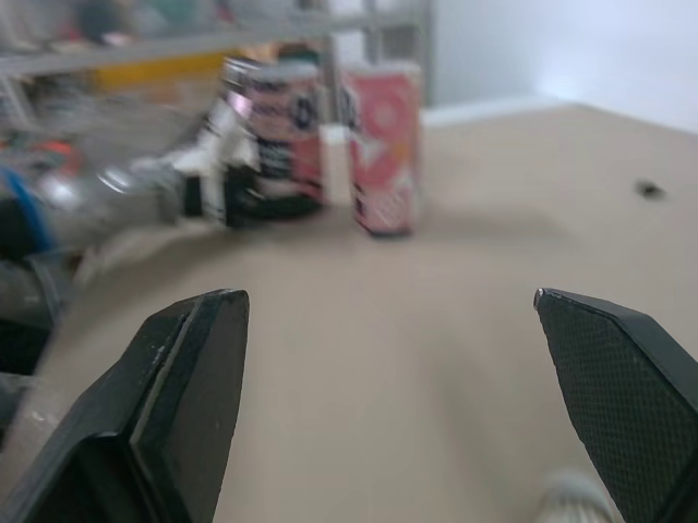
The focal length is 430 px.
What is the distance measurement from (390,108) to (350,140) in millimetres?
52

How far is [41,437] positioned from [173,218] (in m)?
0.231

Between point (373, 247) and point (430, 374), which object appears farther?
point (373, 247)

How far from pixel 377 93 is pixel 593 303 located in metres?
0.310

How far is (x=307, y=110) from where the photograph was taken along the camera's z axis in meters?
0.417

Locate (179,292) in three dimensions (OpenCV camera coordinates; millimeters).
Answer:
(-148, 26, 369)

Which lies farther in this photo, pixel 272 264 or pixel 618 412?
pixel 272 264

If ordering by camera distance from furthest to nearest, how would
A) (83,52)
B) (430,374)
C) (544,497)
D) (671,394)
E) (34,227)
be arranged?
(83,52) → (34,227) → (430,374) → (544,497) → (671,394)

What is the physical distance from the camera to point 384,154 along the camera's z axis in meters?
0.378

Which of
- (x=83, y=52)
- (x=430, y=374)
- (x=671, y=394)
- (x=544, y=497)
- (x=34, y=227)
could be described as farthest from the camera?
(x=83, y=52)

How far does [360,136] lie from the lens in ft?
1.246

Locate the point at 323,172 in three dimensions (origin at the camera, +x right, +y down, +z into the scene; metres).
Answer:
(-0.030, -0.097, 0.459)

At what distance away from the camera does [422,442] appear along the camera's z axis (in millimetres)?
224

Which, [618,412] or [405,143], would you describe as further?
[405,143]

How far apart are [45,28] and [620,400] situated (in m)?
1.148

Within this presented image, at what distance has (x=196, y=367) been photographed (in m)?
0.065

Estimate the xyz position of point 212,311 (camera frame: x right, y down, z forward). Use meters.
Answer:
(-0.025, 0.009, 0.076)

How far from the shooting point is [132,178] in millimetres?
402

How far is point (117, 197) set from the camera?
0.391 metres

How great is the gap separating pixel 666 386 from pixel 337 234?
0.380m

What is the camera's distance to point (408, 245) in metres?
0.404

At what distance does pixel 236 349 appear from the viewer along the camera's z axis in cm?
8.8

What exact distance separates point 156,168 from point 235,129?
0.086 m
